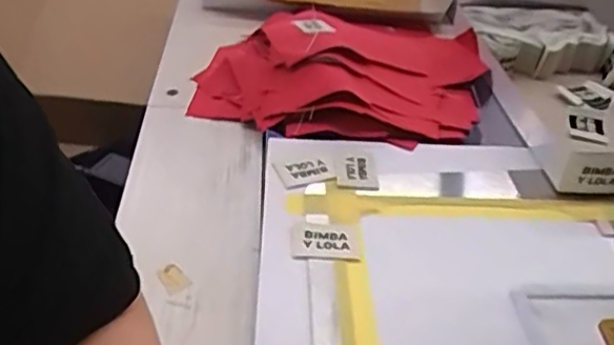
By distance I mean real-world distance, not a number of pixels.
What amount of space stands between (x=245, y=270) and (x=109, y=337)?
0.153m

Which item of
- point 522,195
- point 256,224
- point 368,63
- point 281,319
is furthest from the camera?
point 368,63

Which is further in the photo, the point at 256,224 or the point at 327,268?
the point at 256,224

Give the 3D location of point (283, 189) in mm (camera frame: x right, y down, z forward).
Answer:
(-19, 14, 515)

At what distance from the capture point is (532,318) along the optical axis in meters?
0.437

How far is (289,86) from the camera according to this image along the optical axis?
0.591 metres

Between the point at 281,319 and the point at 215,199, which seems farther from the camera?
the point at 215,199

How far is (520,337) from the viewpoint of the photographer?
0.419 metres

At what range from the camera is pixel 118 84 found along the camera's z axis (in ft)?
3.981

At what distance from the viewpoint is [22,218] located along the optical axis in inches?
11.41

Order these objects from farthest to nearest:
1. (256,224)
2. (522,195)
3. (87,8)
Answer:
(87,8), (522,195), (256,224)

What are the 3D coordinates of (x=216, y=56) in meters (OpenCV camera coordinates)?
(-0.099, -0.127, 0.712)

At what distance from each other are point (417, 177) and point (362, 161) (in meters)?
0.049

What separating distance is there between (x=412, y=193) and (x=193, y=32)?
0.359 metres

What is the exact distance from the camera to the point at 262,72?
61.8 centimetres

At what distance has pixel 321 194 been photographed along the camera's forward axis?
1.681 ft

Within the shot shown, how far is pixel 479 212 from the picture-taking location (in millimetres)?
517

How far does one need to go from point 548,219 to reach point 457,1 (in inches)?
14.08

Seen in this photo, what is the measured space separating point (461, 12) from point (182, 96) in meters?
0.339

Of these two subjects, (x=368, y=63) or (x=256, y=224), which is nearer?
(x=256, y=224)

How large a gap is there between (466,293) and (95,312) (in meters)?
0.253

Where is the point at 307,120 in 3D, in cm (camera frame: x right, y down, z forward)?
(0.0, -4.6, 57.2)

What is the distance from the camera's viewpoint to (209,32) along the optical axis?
0.756 metres
